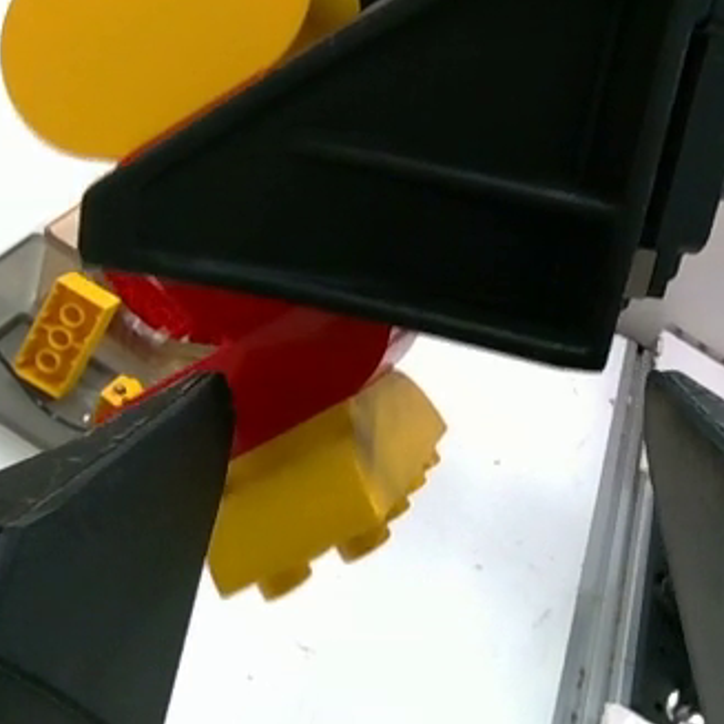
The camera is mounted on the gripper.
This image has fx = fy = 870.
In this image, the depth of the hollow yellow brick at (x=67, y=331) is roughly 48.1 cm.
In reality, the hollow yellow brick at (x=67, y=331) is 3.6 cm wide.
